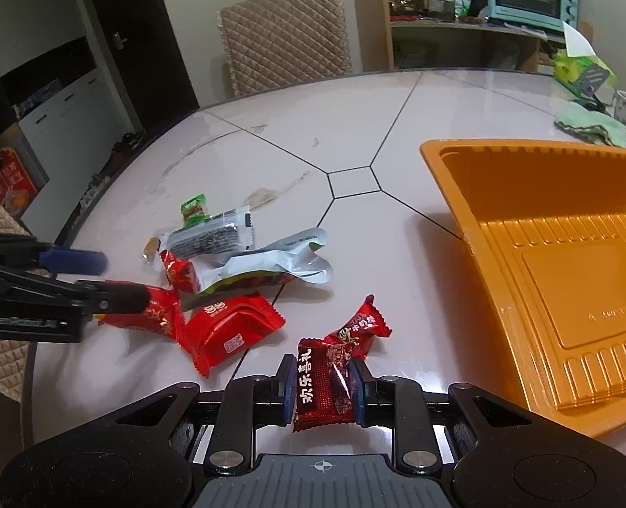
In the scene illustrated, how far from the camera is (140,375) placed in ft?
0.68

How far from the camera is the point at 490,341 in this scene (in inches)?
7.16

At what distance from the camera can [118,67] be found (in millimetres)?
2316

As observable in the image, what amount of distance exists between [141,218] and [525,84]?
0.71m

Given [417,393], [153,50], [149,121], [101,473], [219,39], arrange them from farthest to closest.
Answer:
[149,121] > [153,50] > [219,39] > [417,393] > [101,473]

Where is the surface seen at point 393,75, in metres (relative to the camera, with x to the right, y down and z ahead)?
(0.149, -0.347, 0.554)

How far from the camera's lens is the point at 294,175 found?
1.128 feet

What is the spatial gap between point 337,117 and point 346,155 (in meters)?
0.11

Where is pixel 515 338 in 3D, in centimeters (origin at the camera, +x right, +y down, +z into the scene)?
(8.2, 3.3, 11.3)

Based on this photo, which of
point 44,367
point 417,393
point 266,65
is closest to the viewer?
point 417,393

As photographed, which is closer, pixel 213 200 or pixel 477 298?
pixel 477 298

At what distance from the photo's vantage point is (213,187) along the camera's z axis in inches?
14.15

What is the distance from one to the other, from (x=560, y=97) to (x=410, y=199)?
1.638ft

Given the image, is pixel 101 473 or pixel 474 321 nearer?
pixel 101 473

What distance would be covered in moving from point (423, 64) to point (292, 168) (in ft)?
4.10

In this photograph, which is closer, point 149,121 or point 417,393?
point 417,393

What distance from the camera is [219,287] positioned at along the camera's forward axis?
0.22 meters

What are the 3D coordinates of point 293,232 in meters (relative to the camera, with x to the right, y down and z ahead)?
(-0.017, -0.018, 0.281)

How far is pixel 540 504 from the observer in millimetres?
33

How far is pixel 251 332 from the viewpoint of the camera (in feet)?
0.67

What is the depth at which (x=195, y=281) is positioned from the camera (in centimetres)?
23.5

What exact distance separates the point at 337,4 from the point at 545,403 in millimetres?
1223

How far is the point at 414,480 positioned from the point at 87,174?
2778 mm
